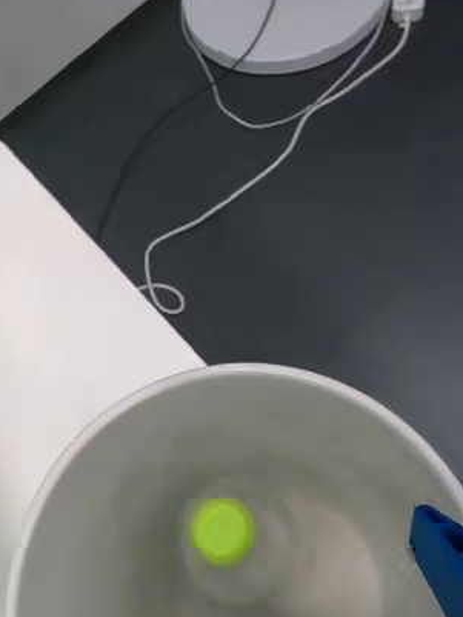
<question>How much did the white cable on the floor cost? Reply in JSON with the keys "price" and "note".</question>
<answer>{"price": null, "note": "The photo doesn't show what the cable cost, so I can't tell."}</answer>
<question>How far off is the spot at pixel (380, 377) from the point at pixel (222, 533) (cm)?</question>
<answer>104.5 cm</answer>
<question>How far back from the spot at pixel (19, 202) is the spot at pixel (308, 6) along the optical axis (cm)?</question>
<answer>105.5 cm</answer>
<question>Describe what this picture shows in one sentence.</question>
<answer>A pale round container with a bright green round spot inside it is in the foreground, next to a white surface, with cables lying on a dark floor beyond.</answer>
<question>How far does the camera sit from the point at pixel (222, 533) (cm)?</question>
<answer>27.6 cm</answer>
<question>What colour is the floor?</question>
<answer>Dark grey</answer>
